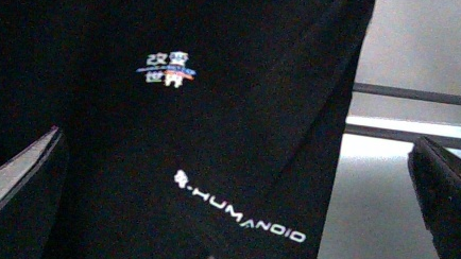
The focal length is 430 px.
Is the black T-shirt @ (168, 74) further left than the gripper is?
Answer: Yes
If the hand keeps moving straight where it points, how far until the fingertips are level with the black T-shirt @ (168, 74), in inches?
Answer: In the gripper's forward direction, the gap from the tips to the black T-shirt @ (168, 74) measures 6.9 in.
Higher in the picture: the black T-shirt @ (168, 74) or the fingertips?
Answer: In the picture, the black T-shirt @ (168, 74) appears higher than the fingertips.
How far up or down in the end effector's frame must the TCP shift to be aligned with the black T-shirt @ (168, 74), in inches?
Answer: The up/down offset of the black T-shirt @ (168, 74) from the tool axis, in the tool frame, is 3.3 in down.
